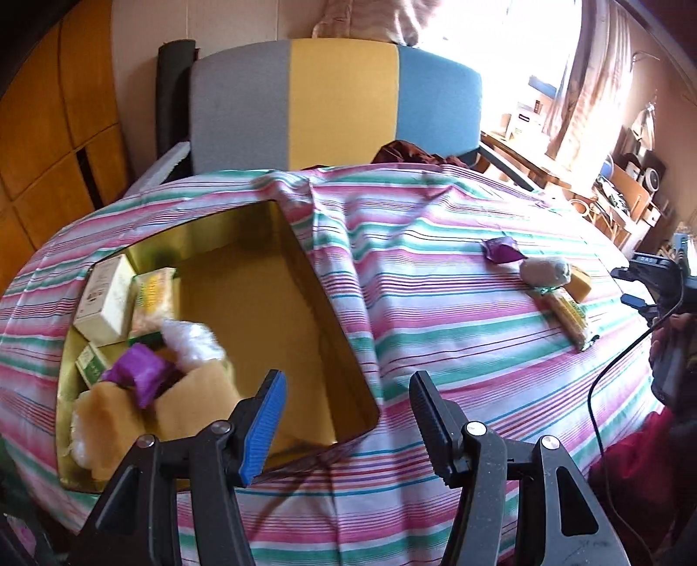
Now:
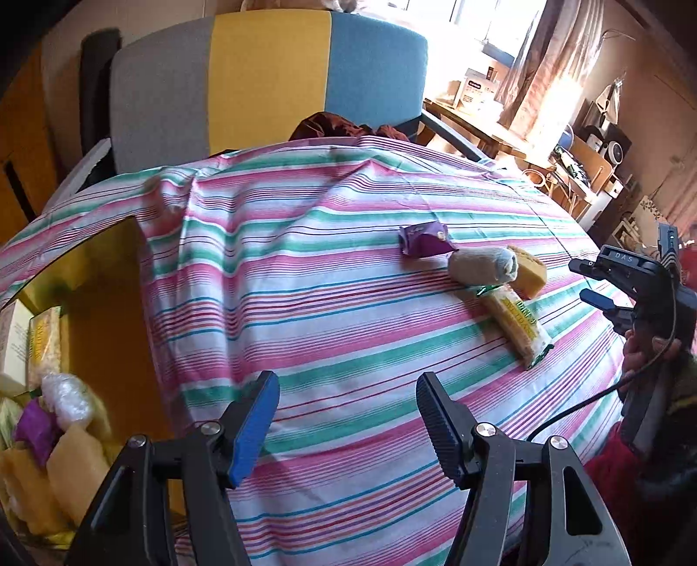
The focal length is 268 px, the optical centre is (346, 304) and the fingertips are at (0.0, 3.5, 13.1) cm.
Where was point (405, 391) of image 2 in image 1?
[500, 353]
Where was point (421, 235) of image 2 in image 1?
[499, 245]
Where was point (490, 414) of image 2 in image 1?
[557, 379]
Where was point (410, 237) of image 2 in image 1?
[491, 246]
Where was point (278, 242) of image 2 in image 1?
[396, 240]
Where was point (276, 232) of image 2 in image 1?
[392, 233]
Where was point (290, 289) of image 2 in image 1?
[411, 274]
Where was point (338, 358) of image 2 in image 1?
[453, 325]
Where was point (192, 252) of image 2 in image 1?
[328, 237]
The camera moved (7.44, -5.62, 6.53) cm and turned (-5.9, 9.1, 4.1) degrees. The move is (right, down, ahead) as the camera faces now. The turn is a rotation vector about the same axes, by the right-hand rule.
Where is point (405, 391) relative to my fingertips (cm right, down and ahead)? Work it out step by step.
In image 1: (500, 353)
Lens distortion: noticeable, but triangulation still works here
With the camera's turn undone = (500, 353) rotated by (5.9, -9.1, -4.1) degrees = (448, 314)
Disparity in y = 314 - 391 = -77 px
Pixels from centre = 314 - 304 = 10 px
Depth = (focal length · move down - pixels from centre · move ahead) / disparity = (268 · (-5.62) - 10 · 6.53) / (-77) = (-1506.16 - 65.3) / (-77) = -1571.46 / (-77) = 20.4 cm
Right of the camera ≈ 4.8 cm
Down from the camera ≈ 7.0 cm
Offset = (right, down, depth) - fingertips = (4.8, 7.0, 20.4) - (0.0, 3.5, 13.1) = (4.8, 3.5, 7.3) cm
Is that point where the fingertips would close? no
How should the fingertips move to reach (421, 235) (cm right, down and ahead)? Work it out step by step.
In image 1: (499, 245)
Lens distortion: too large to triangulate
Estimated depth ≈ 28.4 cm
Right of the camera ≈ 8.3 cm
Down from the camera ≈ -7.8 cm
Offset = (right, down, depth) - fingertips = (8.3, -7.8, 28.4) - (0.0, 3.5, 13.1) = (8.3, -11.3, 15.3) cm
Is that point where the fingertips would close? no
